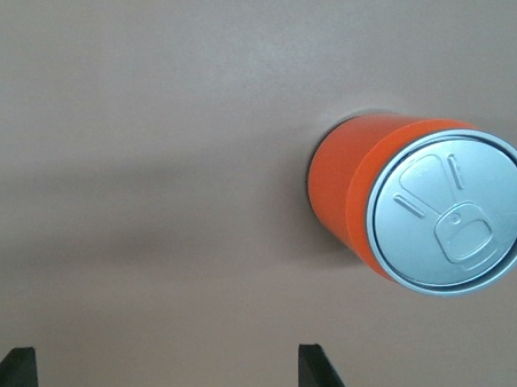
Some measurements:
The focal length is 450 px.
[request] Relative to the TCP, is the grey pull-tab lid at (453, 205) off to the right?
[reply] Yes.
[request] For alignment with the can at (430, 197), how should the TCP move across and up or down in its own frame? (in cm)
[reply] The gripper should go 23.5 cm to the right and 2.3 cm up.
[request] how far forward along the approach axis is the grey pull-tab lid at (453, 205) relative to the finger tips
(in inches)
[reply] Approximately 10.2 in.
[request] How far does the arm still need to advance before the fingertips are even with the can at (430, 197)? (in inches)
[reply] About 10.2 in.
